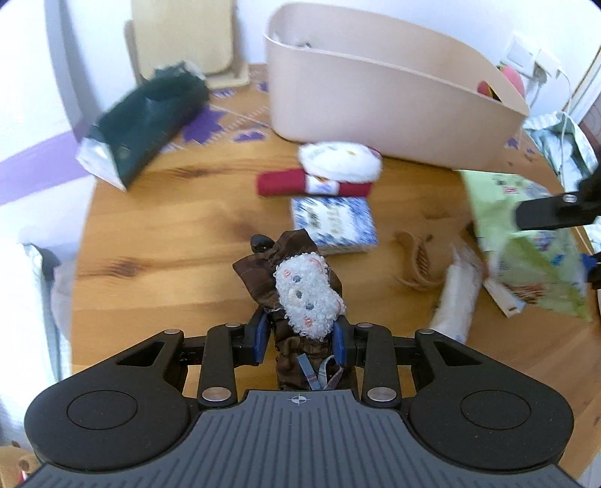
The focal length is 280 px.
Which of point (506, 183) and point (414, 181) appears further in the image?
point (414, 181)

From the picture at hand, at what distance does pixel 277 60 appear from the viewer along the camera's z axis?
0.647 ft

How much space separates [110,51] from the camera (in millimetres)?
275

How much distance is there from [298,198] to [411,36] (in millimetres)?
315

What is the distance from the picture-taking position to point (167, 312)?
200mm

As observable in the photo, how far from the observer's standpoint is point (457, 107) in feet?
0.677

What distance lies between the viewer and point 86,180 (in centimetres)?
35.7

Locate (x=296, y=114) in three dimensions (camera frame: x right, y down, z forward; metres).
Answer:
(-0.003, -0.125, 0.247)

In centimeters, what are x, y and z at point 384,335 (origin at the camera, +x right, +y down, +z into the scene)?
(3.0, 3.2, 9.4)

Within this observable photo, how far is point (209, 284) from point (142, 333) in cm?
6.9

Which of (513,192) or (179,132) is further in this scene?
(179,132)

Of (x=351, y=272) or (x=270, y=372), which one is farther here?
(x=351, y=272)

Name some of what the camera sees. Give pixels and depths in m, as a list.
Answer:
- brown cloth doll [297, 282]: 0.128 m

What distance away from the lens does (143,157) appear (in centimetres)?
24.8

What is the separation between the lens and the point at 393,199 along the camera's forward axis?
0.272 m

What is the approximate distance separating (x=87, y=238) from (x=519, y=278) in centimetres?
36.2

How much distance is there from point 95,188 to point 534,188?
0.413 m

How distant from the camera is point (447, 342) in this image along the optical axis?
0.275ft
